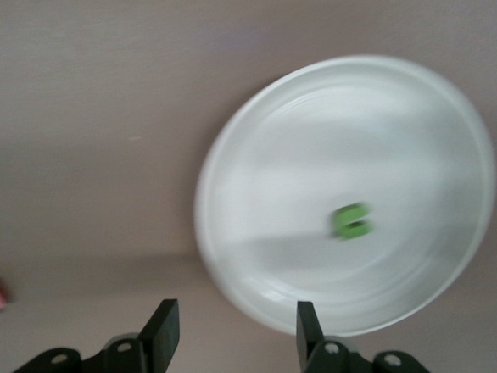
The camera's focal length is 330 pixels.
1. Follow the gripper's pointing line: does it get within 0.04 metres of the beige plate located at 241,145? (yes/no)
no
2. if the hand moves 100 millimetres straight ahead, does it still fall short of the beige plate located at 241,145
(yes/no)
no
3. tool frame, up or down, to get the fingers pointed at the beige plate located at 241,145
up
